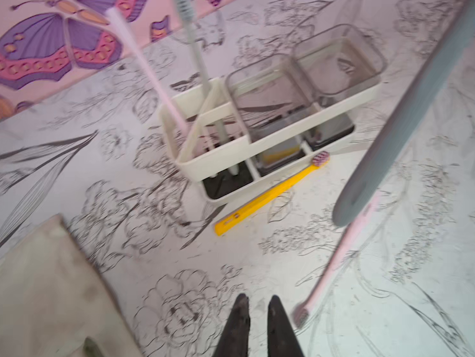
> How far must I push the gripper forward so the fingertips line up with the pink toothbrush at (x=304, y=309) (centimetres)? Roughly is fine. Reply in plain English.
The axial distance from the jaws to the pink toothbrush at (x=304, y=309) is 9 centimetres.
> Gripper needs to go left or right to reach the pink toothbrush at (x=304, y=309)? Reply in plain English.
Horizontally, the pink toothbrush at (x=304, y=309) is offset from the gripper to the right.
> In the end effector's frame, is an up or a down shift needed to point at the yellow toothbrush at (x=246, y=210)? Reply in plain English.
In the gripper frame, the vertical direction toward the yellow toothbrush at (x=246, y=210) is down.
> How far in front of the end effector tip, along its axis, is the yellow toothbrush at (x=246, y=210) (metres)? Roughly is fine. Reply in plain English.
Moving straight along its axis, the tool tip reaches the level of the yellow toothbrush at (x=246, y=210) after 0.17 metres.
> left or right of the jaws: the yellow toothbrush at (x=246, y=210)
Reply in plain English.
The yellow toothbrush at (x=246, y=210) lies to the gripper's left.
